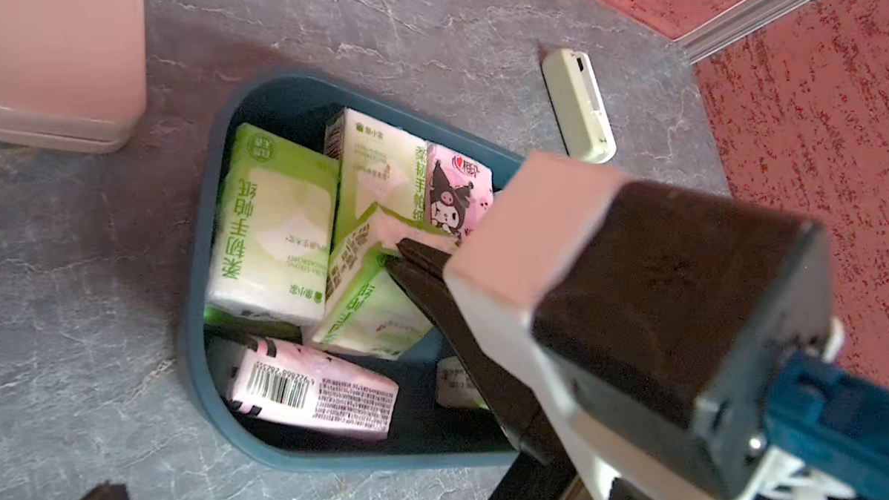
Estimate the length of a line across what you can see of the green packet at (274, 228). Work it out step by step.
True size ~ 7.4 cm
Endpoints: (262, 321), (286, 140)
Size in pixels = sqrt((286 - 262)**2 + (321 - 140)**2) = 183 px
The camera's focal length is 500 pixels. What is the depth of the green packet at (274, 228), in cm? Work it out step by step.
Distance from the camera = focal length * true size / size in pixels = 500 * 7.4 / 183 = 20.2 cm
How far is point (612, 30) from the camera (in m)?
0.603
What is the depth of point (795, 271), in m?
0.059
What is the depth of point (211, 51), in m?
0.285
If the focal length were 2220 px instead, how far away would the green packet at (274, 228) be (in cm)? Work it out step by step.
Distance from the camera = focal length * true size / size in pixels = 2220 * 7.4 / 183 = 89.8 cm
